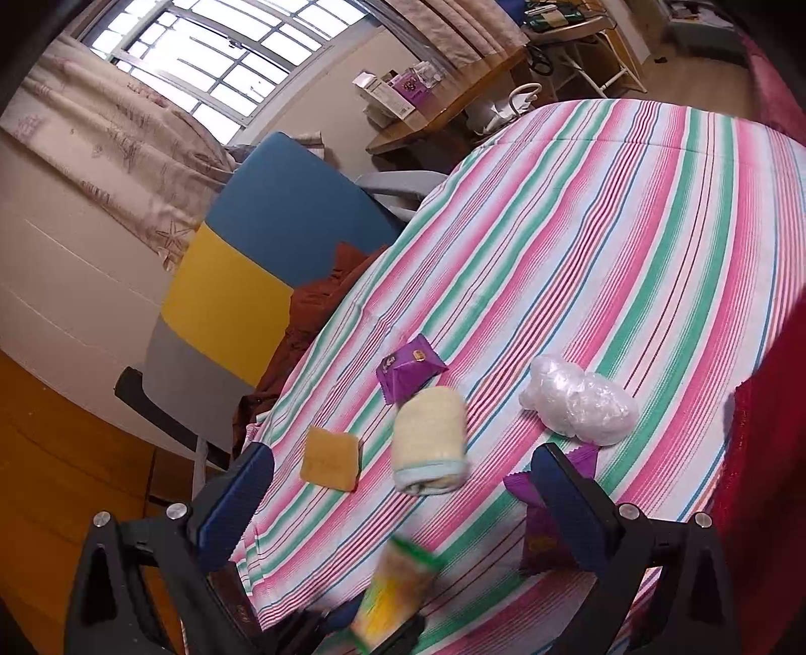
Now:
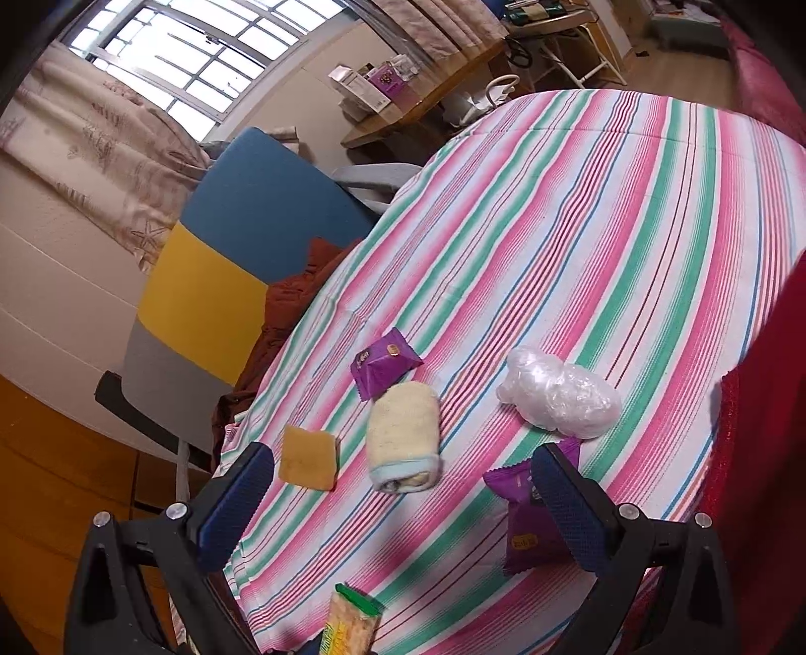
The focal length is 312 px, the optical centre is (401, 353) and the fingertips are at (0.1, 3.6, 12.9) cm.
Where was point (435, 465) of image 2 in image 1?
[461, 468]
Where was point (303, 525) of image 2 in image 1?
[321, 524]
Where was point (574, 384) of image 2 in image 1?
[593, 392]
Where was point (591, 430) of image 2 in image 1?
[608, 437]
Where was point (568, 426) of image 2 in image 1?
[587, 432]
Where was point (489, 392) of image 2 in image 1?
[512, 398]
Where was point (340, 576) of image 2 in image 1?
[356, 576]
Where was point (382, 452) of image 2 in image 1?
[408, 454]
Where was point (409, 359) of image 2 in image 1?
[434, 365]
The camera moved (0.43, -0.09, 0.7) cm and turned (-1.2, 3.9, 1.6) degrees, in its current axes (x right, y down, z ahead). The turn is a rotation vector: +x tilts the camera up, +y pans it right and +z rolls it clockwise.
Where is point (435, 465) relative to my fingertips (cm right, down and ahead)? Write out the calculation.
In image 1: (461, 468)
Lens distortion: small
With the camera's turn undone = (461, 468) rotated by (1.2, -3.9, -1.6) degrees = (442, 458)
Disparity in x = 442 - 435 = 7 px, too small to triangulate
Depth ≈ 18.9 cm
Right of the camera ≈ 2.2 cm
Down from the camera ≈ 7.1 cm
From the fingertips = (right, down, depth) - fingertips = (2.2, 7.1, 18.9) - (0.1, 3.6, 12.9) = (2.1, 3.5, 6.0) cm
Between the fingers? no
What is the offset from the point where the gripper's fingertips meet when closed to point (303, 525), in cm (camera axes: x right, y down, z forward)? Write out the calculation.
In image 1: (321, 524)
Lens distortion: too large to triangulate
Depth ≈ 28.6 cm
Right of the camera ≈ -10.6 cm
Down from the camera ≈ 18.5 cm
From the fingertips = (right, down, depth) - fingertips = (-10.6, 18.5, 28.6) - (0.1, 3.6, 12.9) = (-10.7, 14.9, 15.7) cm
Between the fingers? no
